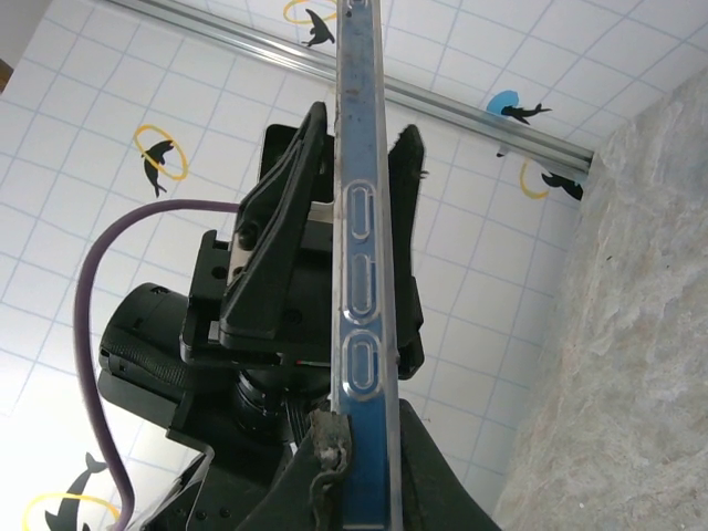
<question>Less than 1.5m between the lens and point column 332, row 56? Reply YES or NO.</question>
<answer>YES</answer>
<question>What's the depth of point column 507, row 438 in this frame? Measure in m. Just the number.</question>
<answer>0.675</answer>
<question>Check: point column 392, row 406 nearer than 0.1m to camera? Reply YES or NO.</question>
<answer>YES</answer>
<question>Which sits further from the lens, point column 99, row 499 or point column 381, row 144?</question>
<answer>point column 99, row 499</answer>
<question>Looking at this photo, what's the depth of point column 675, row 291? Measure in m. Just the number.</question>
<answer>0.409</answer>
